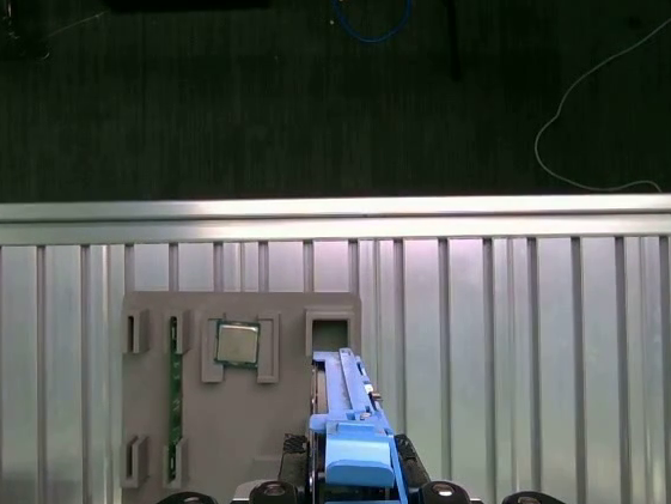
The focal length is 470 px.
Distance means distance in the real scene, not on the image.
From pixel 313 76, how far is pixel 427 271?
0.979 m

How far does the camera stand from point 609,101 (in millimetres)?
1276

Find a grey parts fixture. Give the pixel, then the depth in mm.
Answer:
(238, 438), 402 mm

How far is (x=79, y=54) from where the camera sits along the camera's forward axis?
1239 millimetres

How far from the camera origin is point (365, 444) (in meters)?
0.129

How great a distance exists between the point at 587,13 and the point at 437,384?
1294 mm

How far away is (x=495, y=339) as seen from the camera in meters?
0.419

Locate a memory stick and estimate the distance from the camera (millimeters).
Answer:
(176,396), 391 millimeters

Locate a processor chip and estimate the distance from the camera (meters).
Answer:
[237, 344], 0.392 meters

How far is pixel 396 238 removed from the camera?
42.0 centimetres

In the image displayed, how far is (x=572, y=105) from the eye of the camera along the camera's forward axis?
1272mm

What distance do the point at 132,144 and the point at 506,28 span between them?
1.050 metres

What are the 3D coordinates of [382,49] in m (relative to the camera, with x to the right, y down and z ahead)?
(0.124, -0.540, 1.264)

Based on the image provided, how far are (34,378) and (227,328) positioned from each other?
182 mm

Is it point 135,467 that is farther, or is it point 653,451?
point 653,451

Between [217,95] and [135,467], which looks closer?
[135,467]

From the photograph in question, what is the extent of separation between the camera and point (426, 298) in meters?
0.418

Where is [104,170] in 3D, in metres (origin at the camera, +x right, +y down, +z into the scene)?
(-0.615, -0.217, 1.237)

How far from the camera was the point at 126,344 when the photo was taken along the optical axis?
14.92 inches
